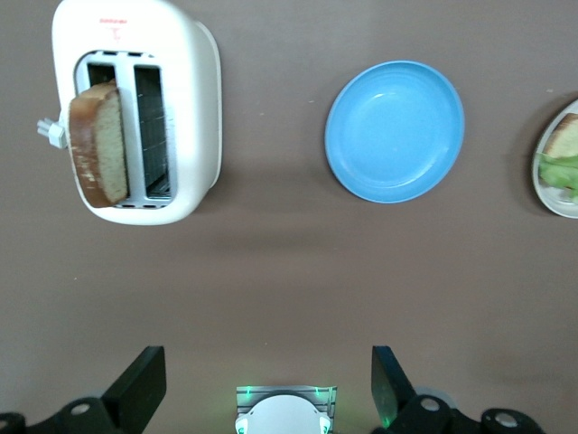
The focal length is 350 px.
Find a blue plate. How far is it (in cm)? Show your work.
Position in the image: (394, 131)
Edges: (394, 61), (394, 202)
Span in the image = 202 − 61 = 141 px
True span ≈ 19.8 cm
Distance = focal length × true span ÷ span in the image = 350 × 19.8 ÷ 141 = 49.1 cm
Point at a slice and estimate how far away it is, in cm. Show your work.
Position in the image: (95, 119)
Edges: (92, 88), (102, 207)
Span in the image = √((102 − 92)² + (207 − 88)²) = 119 px
True span ≈ 10.4 cm
Distance = focal length × true span ÷ span in the image = 350 × 10.4 ÷ 119 = 30.6 cm
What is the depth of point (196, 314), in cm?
60.6
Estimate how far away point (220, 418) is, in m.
0.696
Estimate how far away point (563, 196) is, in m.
0.560
